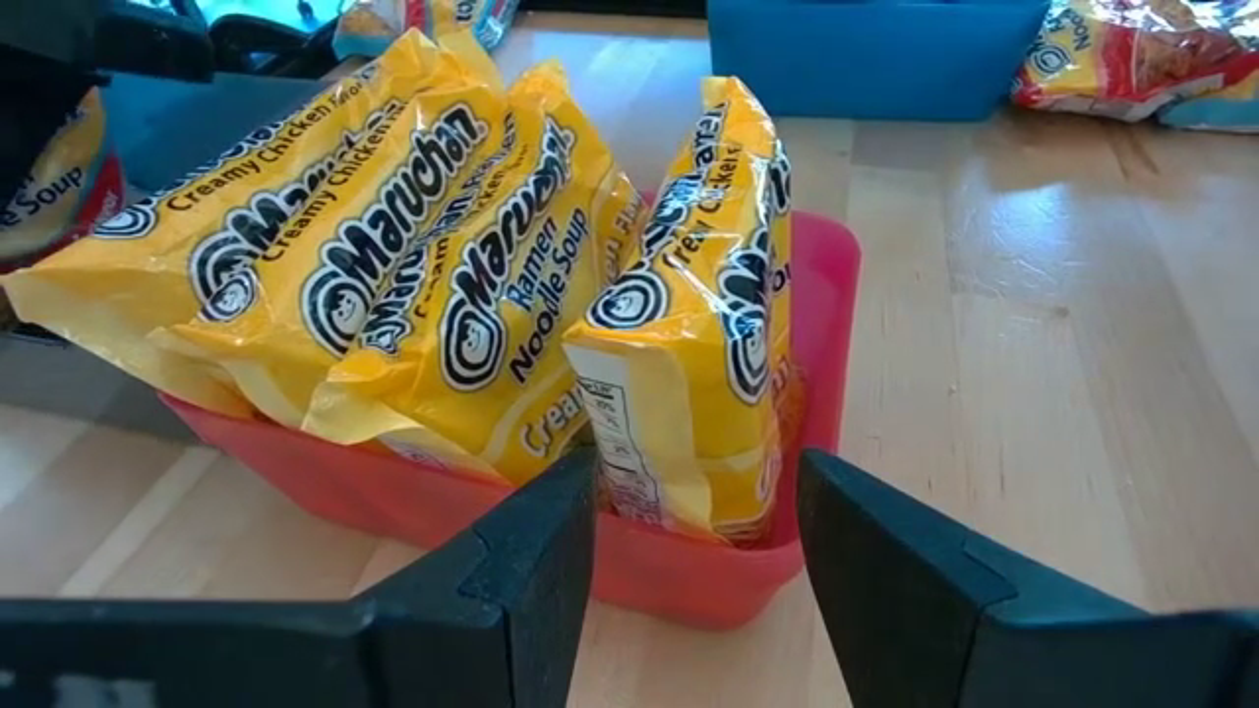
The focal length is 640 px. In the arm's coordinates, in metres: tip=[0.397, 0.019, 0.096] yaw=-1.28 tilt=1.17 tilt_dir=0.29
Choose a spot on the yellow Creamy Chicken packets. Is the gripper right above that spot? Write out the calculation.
Yellow Creamy Chicken packets: at (453, 256)
Where the gripper would land: (677, 691)
Gap right in the picture ≈ -0.052 m
Gap up in the picture ≈ 0.058 m
Picture right, in the arm's axes = (cos(yaw), sin(yaw)) = (cos(-1.28), sin(-1.28)) = (0.287, -0.958)
Picture up, in the arm's axes = (-sin(yaw), cos(yaw)) = (0.958, 0.287)
Move = gap right × picture right + gap up × picture up = -0.052 × (0.287, -0.958) + 0.058 × (0.958, 0.287) = (0.041, 0.066) m
Target = tip + move = (0.397, 0.019) + (0.041, 0.066) = (0.438, 0.085) m
Length of the move = √(0.041² + 0.066²) = 0.078 m
Lined up (within 0.02 m)? 0.078 ≥ 0.02, so no
